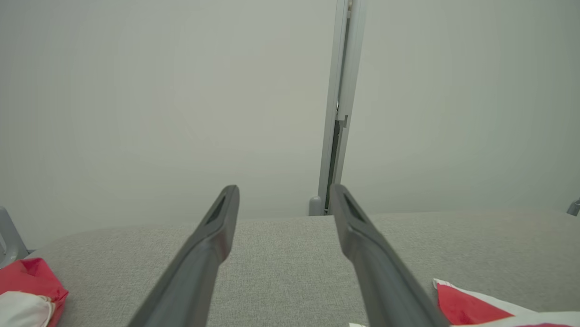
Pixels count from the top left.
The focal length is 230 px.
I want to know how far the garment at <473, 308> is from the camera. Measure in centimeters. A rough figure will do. Around 22 centimeters.
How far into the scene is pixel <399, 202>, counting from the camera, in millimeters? Looks like 788 millimeters.
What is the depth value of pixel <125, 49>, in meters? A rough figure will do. It's 0.54 meters away.
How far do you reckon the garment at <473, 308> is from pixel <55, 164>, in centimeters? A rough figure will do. Best guess: 93 centimeters.
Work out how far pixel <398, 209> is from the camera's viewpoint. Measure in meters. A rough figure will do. Pixel <398, 209> sits about 0.80 meters away.
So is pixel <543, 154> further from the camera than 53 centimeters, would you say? Yep.
